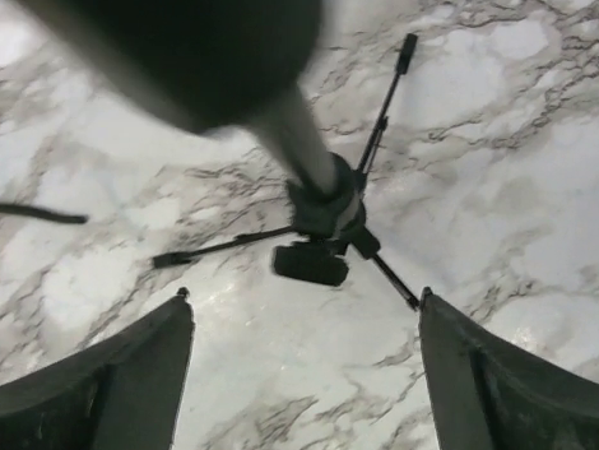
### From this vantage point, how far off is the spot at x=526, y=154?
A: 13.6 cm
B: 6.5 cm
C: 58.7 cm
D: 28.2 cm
D

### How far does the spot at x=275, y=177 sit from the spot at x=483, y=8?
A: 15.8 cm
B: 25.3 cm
A

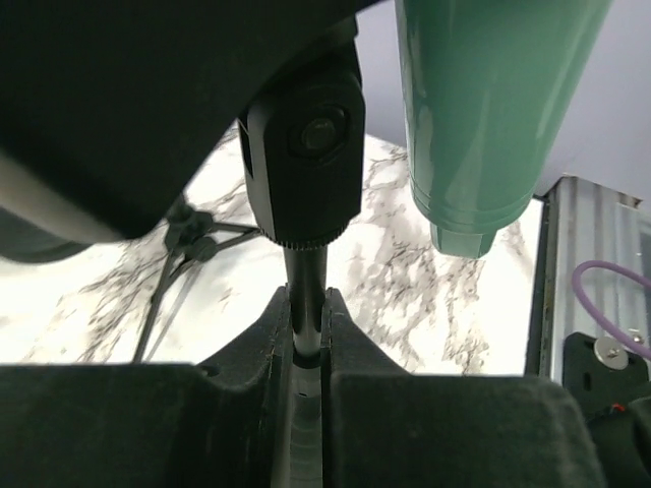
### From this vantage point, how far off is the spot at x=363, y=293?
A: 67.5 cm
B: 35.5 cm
B

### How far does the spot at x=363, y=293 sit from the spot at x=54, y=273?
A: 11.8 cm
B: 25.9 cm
B

